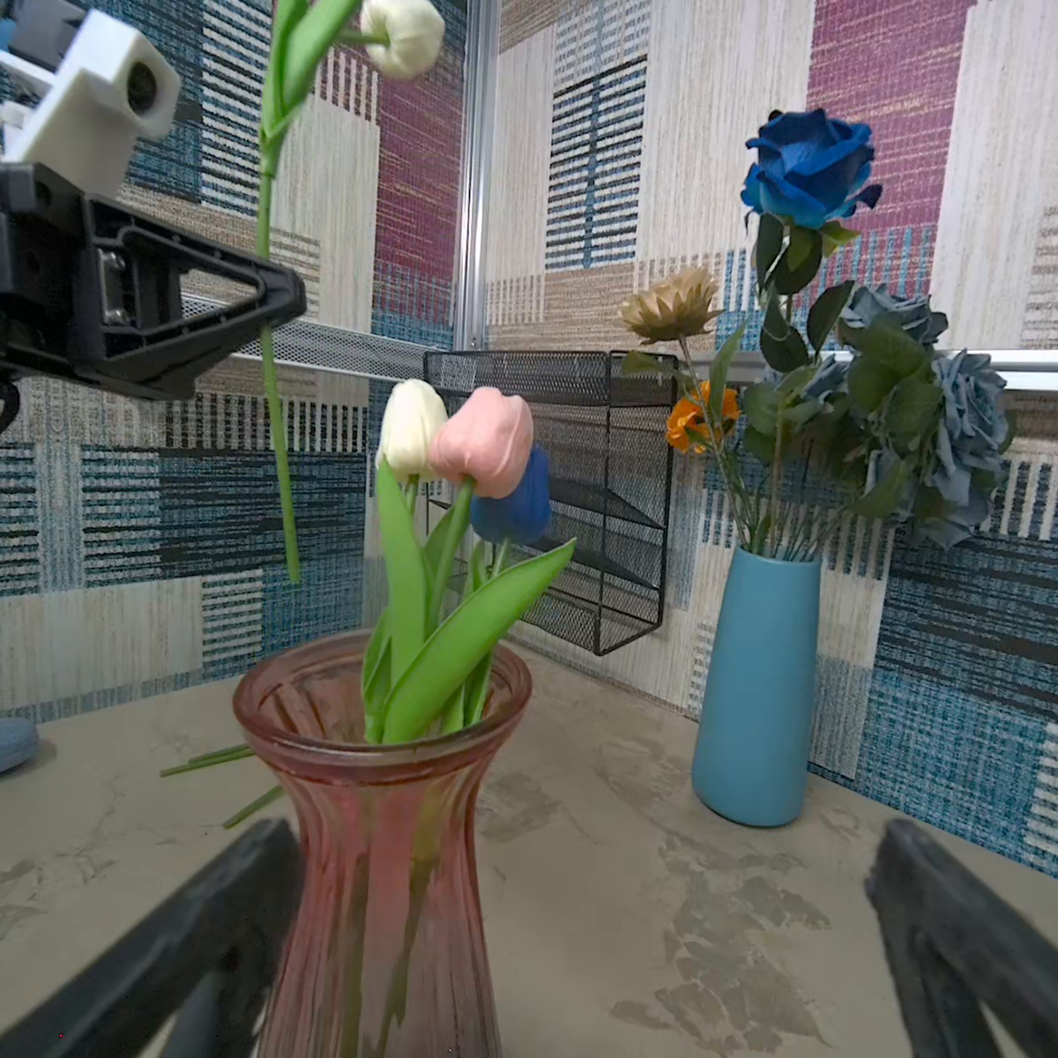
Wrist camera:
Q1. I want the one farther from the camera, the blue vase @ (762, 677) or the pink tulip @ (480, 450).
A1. The blue vase.

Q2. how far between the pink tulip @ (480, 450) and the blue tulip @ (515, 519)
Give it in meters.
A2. 0.040 m.

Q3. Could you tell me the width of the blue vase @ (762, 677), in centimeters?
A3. 8.8 cm.

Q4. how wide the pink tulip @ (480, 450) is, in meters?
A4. 0.034 m.

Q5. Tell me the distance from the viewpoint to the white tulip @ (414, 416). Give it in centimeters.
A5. 25.2 cm.

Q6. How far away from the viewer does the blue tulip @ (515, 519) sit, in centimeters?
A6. 25.3 cm.

